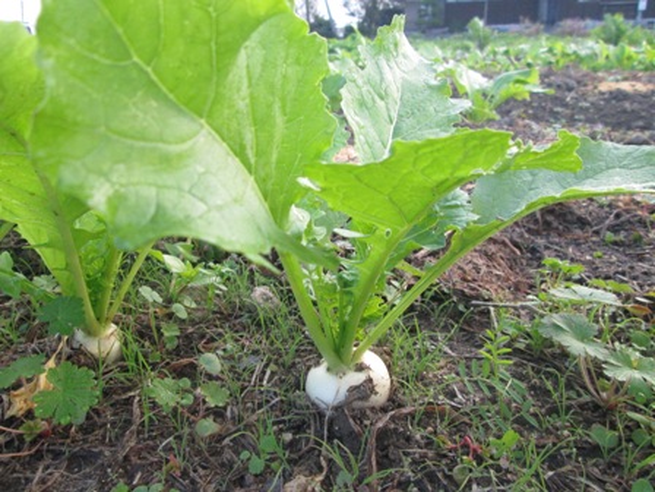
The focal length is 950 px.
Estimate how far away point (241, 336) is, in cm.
89.3
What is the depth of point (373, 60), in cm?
82.1
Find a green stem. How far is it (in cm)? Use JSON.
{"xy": [72, 259], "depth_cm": 77.4}
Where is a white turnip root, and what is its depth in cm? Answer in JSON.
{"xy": [351, 384], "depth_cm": 76.9}
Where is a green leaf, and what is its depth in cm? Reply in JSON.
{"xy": [410, 177], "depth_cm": 63.9}
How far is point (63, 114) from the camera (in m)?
0.554
